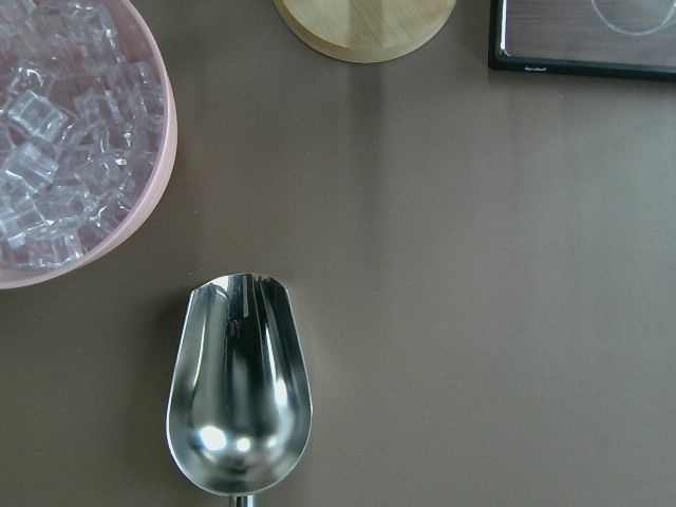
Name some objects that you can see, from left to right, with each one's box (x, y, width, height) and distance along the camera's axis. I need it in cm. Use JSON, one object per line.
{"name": "pink bowl", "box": [0, 0, 177, 289], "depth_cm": 30.7}
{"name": "clear plastic ice cube", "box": [0, 143, 58, 55], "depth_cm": 30.8}
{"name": "clear plastic ice cube", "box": [0, 201, 49, 46], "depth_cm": 30.0}
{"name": "clear plastic ice cube", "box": [0, 240, 32, 29], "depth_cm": 29.4}
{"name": "clear plastic ice cube", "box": [6, 60, 50, 37], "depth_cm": 32.1}
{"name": "clear plastic ice cube", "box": [7, 90, 62, 52], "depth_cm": 31.4}
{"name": "clear plastic ice cube", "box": [26, 229, 57, 40], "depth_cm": 29.1}
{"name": "clear plastic ice cube", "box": [36, 184, 62, 44], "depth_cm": 30.3}
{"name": "clear plastic ice cube", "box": [74, 88, 50, 37], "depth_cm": 32.2}
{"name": "clear plastic ice cube", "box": [76, 154, 48, 41], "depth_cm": 31.0}
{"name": "clear plastic ice cube", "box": [92, 199, 38, 37], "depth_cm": 30.2}
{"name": "clear plastic ice cube", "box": [94, 123, 40, 36], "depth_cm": 31.6}
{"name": "clear plastic ice cube", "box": [106, 61, 53, 32], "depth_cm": 32.0}
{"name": "clear plastic ice cube", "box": [125, 84, 39, 48], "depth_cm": 31.5}
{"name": "metal scoop", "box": [167, 274, 145, 233], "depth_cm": 33.6}
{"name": "round wooden board", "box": [274, 0, 182, 63], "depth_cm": 36.2}
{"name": "black rectangular tray", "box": [489, 0, 187, 81], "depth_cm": 36.4}

